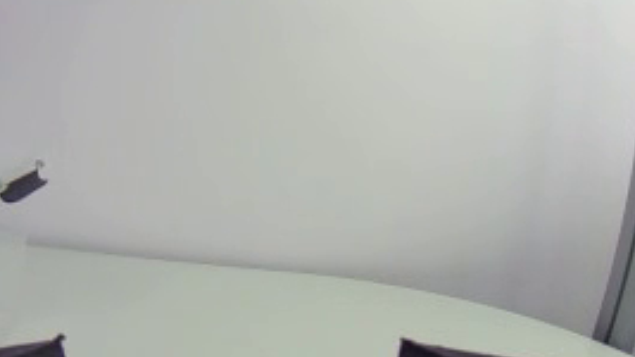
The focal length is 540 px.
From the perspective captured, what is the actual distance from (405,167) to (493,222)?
0.605ft

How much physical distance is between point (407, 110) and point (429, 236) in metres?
0.202

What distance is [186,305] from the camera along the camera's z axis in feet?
2.018

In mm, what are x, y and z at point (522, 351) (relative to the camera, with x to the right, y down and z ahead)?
(255, 203, 605)

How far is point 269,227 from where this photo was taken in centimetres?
80.7

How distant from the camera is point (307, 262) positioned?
0.826 metres

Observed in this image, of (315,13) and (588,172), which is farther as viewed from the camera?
(588,172)

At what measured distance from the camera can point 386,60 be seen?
31.16 inches

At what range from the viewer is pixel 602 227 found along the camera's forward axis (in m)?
0.904

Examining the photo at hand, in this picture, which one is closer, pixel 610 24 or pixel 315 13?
pixel 315 13

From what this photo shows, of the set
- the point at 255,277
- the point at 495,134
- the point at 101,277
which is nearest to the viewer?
the point at 101,277

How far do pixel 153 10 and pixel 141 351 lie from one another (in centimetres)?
48.1

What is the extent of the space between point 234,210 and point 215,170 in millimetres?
67

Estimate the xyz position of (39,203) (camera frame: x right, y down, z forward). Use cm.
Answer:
(-42.0, 3.4, 74.5)

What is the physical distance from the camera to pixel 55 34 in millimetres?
707

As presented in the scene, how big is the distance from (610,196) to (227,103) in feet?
2.285

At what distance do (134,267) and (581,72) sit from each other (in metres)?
0.787

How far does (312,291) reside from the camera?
726mm

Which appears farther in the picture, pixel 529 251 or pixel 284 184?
pixel 529 251

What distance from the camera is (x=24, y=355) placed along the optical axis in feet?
0.249

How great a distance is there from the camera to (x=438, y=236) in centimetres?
85.2

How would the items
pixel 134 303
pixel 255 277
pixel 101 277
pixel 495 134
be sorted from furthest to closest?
1. pixel 495 134
2. pixel 255 277
3. pixel 101 277
4. pixel 134 303

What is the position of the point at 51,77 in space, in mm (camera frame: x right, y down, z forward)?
(-386, -155, 717)
